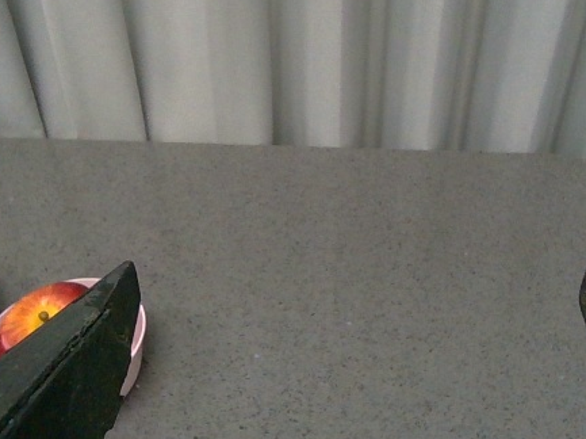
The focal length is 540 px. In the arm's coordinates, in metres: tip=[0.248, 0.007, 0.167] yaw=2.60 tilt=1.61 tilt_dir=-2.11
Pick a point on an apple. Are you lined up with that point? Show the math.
Apple: at (41, 304)
Going straight down, the gripper lands: below the picture
Offset right in the picture ≈ -0.209 m
Offset up in the picture ≈ 0.219 m
Picture right, in the arm's axes = (cos(yaw), sin(yaw)) = (cos(2.60), sin(2.60)) = (-0.857, 0.516)
Picture up, in the arm's axes = (-sin(yaw), cos(yaw)) = (-0.516, -0.857)
Move = offset right × picture right + offset up × picture up = -0.209 × (-0.857, 0.516) + 0.219 × (-0.516, -0.857) = (0.066, -0.296) m
Goal = tip + move = (0.248, 0.007) + (0.066, -0.296) = (0.314, -0.289) m
Distance to move = √(0.066² + (-0.296)²) = 0.303 m
Lined up (within 0.02 m)? 0.303 ≥ 0.02, so no
